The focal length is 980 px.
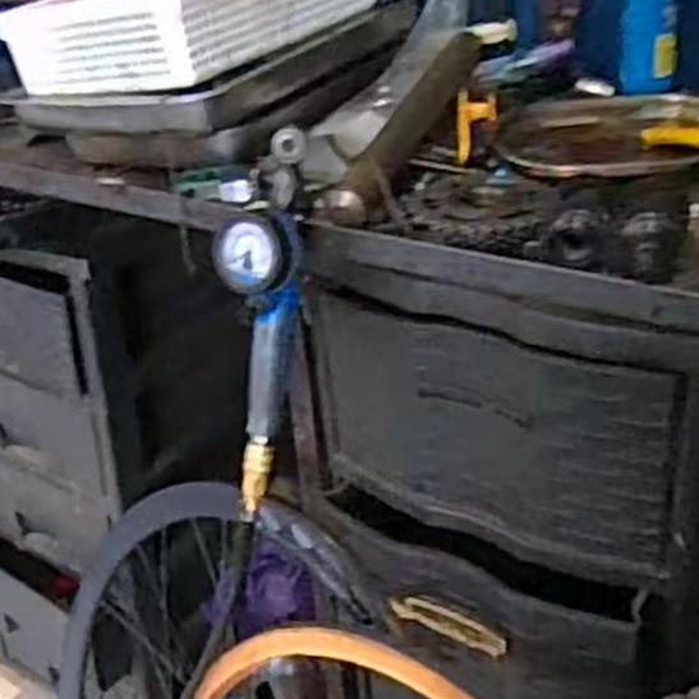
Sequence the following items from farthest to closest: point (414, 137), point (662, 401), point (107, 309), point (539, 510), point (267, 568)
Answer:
point (267, 568)
point (107, 309)
point (414, 137)
point (539, 510)
point (662, 401)

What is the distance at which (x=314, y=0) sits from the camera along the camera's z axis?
0.95m

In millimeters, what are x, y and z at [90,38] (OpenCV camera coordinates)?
(-231, -277, 860)

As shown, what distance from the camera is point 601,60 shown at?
3.185 feet

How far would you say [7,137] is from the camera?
1059mm

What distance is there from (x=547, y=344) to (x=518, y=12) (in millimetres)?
458

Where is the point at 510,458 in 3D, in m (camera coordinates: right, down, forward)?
(0.126, 0.085, 0.785)

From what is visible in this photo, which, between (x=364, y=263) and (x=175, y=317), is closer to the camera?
(x=364, y=263)

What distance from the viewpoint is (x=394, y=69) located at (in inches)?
39.13

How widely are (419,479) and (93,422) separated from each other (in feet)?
1.45

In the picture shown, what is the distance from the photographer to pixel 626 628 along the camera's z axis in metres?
0.77

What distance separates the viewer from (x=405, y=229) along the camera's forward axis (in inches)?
30.63

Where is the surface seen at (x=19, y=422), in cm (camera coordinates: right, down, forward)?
(-41.7, 9.2, 122.3)

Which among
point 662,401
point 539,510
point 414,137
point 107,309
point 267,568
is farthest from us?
point 267,568

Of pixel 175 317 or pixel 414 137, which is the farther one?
pixel 175 317

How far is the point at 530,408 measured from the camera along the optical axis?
755 millimetres

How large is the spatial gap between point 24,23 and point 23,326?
0.36 meters

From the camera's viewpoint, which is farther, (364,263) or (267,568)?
(267,568)

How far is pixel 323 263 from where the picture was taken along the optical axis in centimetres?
78.8

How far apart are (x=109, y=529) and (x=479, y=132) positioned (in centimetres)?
63.0

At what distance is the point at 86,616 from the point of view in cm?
119.0

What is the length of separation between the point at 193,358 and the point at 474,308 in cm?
51.7

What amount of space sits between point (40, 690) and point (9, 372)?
0.58 meters
